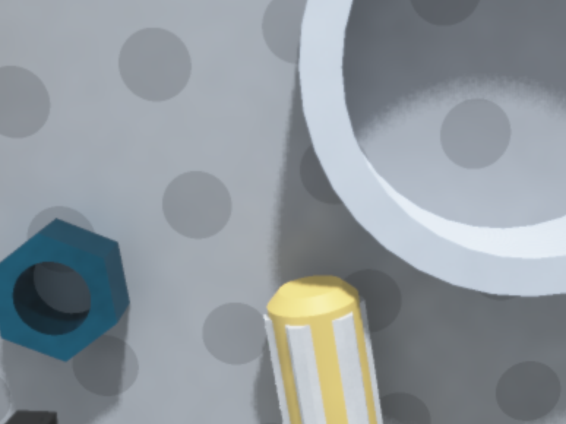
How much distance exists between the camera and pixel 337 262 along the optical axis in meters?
0.18

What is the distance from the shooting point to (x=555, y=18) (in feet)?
0.55

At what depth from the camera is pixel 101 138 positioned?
17.4 cm

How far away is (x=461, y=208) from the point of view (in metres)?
0.18

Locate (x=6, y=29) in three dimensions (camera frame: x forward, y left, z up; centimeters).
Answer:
(17.0, 5.9, 3.9)

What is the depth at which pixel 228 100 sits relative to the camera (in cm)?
17.2

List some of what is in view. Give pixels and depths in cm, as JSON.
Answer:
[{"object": "nut", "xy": [44, 320], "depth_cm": 17.6}]

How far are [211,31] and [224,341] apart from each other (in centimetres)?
7.1

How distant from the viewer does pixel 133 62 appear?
0.560 feet

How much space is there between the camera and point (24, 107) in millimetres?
173

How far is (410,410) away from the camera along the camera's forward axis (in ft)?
0.62

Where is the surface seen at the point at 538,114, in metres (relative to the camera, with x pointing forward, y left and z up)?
(0.171, -0.057, 0.021)
